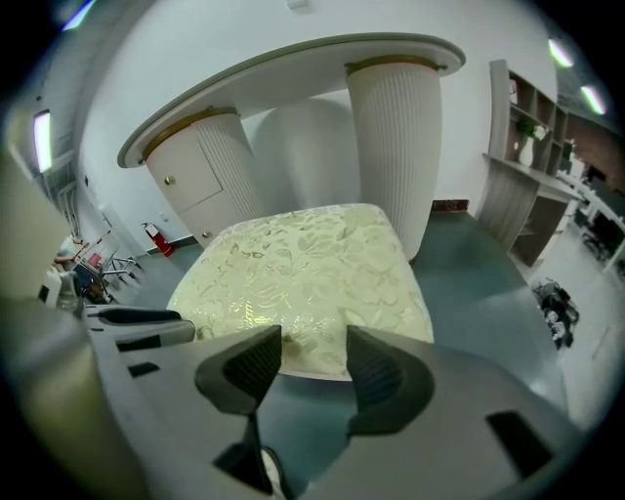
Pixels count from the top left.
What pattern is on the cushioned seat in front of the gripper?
It has a shiny floral and leaf pattern.

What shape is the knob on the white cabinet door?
Small and round

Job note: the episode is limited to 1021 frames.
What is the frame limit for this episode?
The episode is limited to 1021 frames.

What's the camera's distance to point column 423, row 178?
around 13.5 inches

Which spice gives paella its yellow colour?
Saffron

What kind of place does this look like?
An indoor office or lab space

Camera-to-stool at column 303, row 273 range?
around 5.5 inches

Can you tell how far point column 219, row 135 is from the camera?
around 12.8 inches

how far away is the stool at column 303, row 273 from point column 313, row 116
around 32.1 inches

